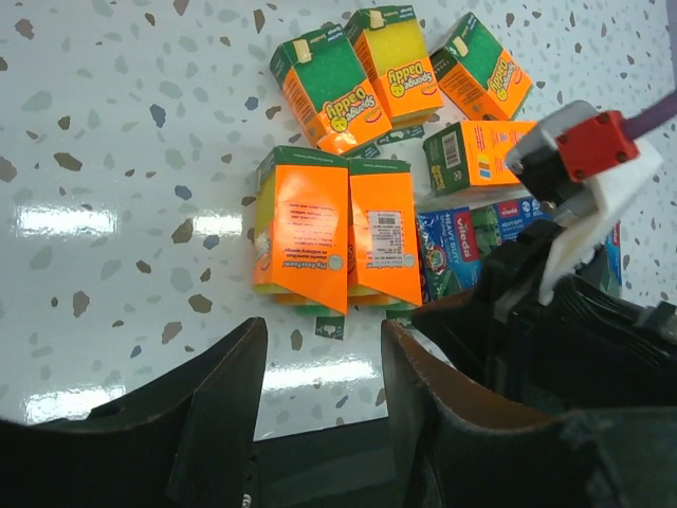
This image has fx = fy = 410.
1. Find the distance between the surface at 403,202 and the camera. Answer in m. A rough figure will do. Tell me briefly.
The camera sees the surface at 403,202 at a depth of 0.39 m.
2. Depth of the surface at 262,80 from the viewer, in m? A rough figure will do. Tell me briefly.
The surface at 262,80 sits 0.42 m from the camera.
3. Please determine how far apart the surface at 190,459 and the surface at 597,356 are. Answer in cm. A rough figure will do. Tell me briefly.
The estimated distance from the surface at 597,356 to the surface at 190,459 is 17 cm.
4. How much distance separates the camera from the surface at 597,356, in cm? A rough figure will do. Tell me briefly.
The range from the camera to the surface at 597,356 is 17 cm.
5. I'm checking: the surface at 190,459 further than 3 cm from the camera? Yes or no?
yes
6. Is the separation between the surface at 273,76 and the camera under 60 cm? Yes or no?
yes
